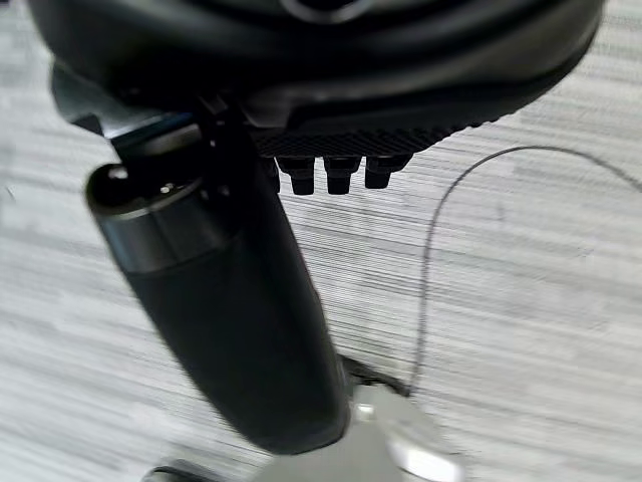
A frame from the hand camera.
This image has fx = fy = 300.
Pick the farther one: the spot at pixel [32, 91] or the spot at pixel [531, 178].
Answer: the spot at pixel [32, 91]
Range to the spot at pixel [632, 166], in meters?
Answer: around 0.599 meters
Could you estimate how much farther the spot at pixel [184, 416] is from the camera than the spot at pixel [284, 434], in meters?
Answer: around 0.585 meters
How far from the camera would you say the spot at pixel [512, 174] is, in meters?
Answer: around 0.618 meters
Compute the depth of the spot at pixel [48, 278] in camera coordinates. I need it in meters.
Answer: around 0.708 meters
